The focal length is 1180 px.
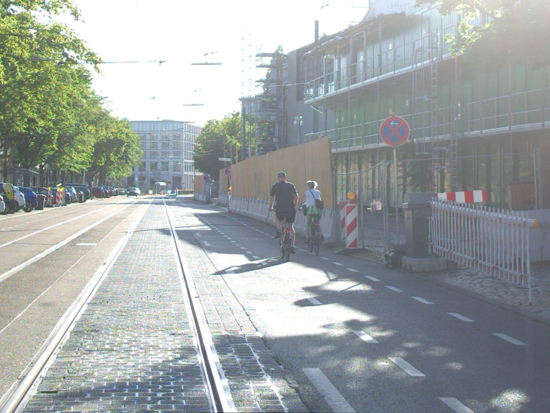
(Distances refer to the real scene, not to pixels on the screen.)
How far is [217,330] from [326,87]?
50740 millimetres

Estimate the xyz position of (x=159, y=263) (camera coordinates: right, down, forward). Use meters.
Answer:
(-2.24, 1.10, 22.76)

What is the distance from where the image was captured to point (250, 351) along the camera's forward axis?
431 inches

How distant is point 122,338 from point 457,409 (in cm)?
449

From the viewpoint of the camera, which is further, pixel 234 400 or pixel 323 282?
pixel 323 282

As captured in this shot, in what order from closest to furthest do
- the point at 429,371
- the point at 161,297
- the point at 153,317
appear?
the point at 429,371 → the point at 153,317 → the point at 161,297

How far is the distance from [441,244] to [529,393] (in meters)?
12.1

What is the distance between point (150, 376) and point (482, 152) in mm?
34356

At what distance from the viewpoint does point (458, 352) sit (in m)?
11.3

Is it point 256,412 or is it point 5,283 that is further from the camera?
point 5,283

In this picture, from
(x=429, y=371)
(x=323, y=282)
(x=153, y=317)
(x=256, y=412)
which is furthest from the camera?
(x=323, y=282)

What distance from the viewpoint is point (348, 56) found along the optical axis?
5794 cm

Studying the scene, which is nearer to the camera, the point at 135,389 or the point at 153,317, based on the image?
the point at 135,389

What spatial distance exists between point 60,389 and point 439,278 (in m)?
12.1

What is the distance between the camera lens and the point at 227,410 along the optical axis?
321 inches

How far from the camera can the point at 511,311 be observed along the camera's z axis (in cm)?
1544

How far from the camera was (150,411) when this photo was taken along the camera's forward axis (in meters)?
8.13

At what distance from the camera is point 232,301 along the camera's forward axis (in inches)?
620

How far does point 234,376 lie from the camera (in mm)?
9715

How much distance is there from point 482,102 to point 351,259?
734 inches

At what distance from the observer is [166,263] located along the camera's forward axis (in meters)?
22.8

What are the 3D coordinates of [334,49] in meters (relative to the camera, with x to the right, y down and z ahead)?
(3.05, -7.96, 60.17)

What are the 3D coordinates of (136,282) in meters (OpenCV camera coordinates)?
(-2.17, 1.18, 18.43)
